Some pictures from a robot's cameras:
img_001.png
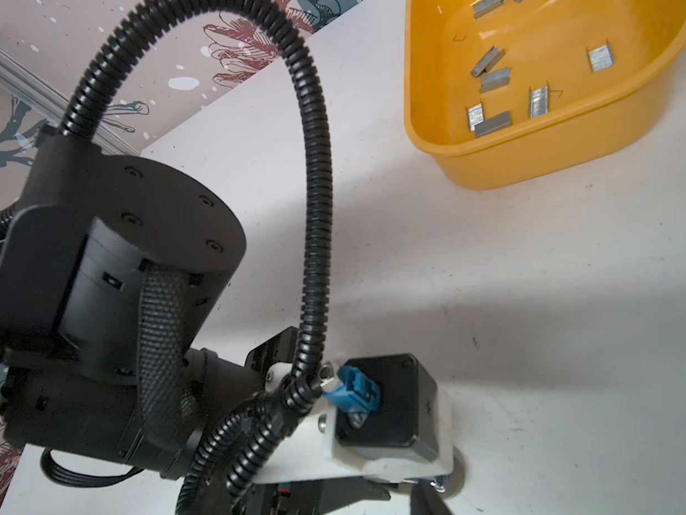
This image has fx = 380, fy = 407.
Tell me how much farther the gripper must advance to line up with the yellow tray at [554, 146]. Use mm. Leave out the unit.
184
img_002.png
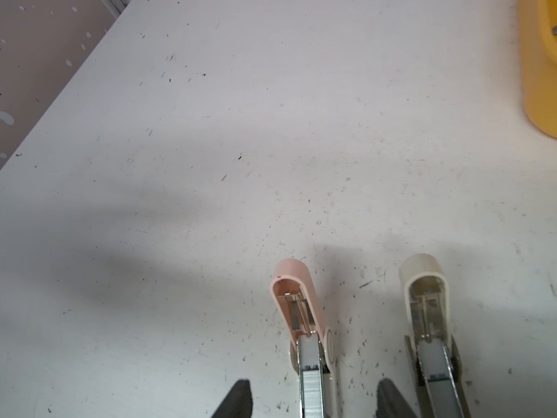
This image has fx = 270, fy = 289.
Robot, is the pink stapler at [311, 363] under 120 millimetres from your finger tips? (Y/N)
Y
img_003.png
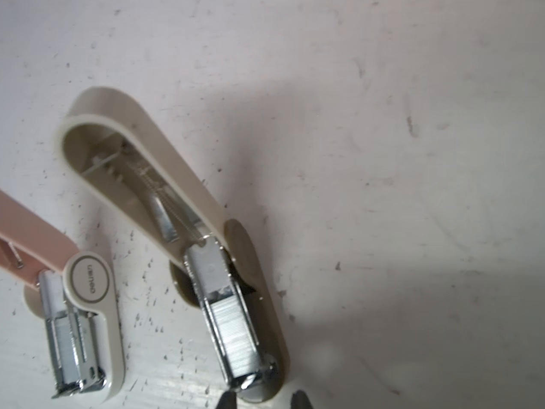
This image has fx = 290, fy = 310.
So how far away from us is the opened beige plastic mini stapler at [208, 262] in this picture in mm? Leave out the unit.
109
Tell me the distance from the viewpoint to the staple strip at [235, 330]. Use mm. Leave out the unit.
109
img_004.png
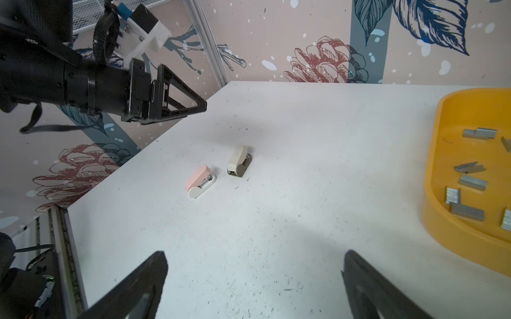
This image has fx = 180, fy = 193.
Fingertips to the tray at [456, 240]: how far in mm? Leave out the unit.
227
